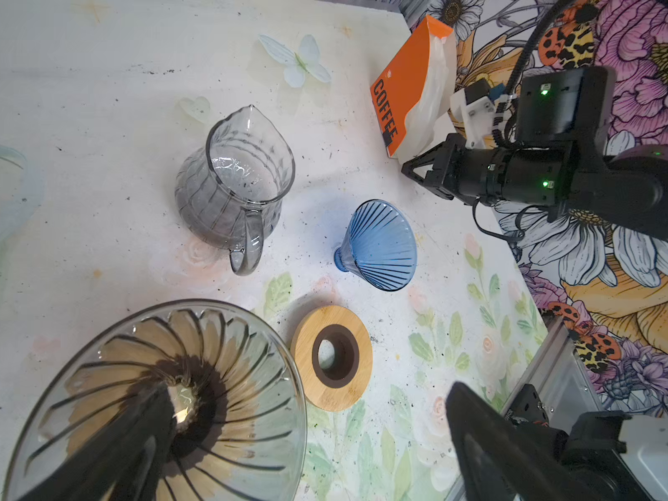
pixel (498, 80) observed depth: 23.6 in
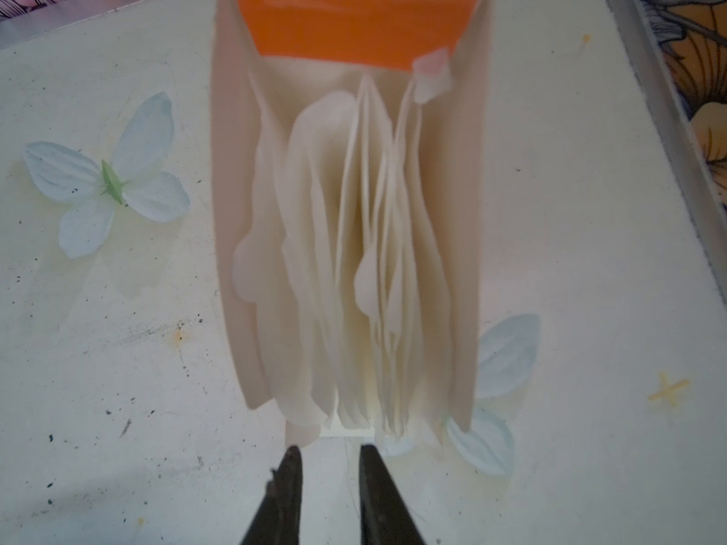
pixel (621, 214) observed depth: 7.9 in
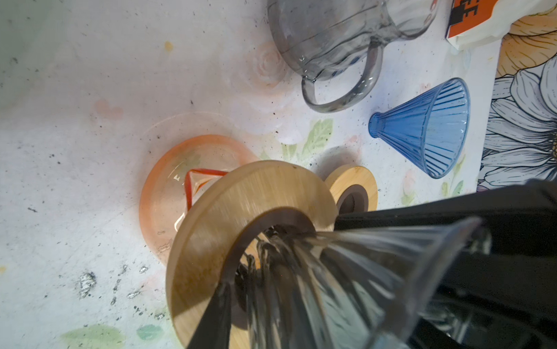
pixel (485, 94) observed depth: 20.2 in
